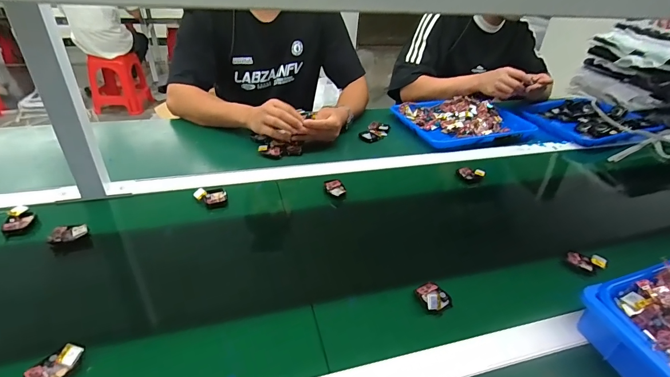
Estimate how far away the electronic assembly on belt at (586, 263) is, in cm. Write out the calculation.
Endpoints: (565, 260), (607, 265)
Physical size ~ 6.7 cm
Size in pixels = sqrt((607 - 565)**2 + (265 - 260)**2) = 42 px
Focal length ~ 360 px
Distance = focal length * physical size / size in pixels = 360 * 6.7 / 42 = 57.4 cm
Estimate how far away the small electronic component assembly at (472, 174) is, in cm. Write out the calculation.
Endpoints: (455, 171), (485, 175)
Physical size ~ 6.5 cm
Size in pixels = sqrt((485 - 455)**2 + (175 - 171)**2) = 30 px
Distance = focal length * physical size / size in pixels = 360 * 6.5 / 30 = 78.0 cm
